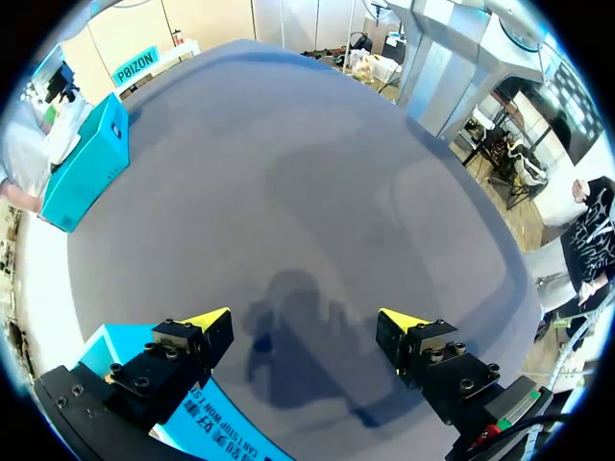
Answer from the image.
Estimate depth: point (453, 189). Answer: 32.7 cm
What is the depth value of point (200, 118)? Answer: 38.1 cm
quick q: point (310, 119) under 76 cm from the cam? Answer: yes
Compute the depth of point (337, 378) in camera coordinates. Answer: 22.1 cm
Which lies at the greater depth: point (349, 155) or point (270, 320)? Answer: point (349, 155)
What is the distance between the camera and point (348, 68)? Answer: 173.4 cm
Please estimate how far point (200, 118) lies from point (349, 155). Answer: 36.1 cm
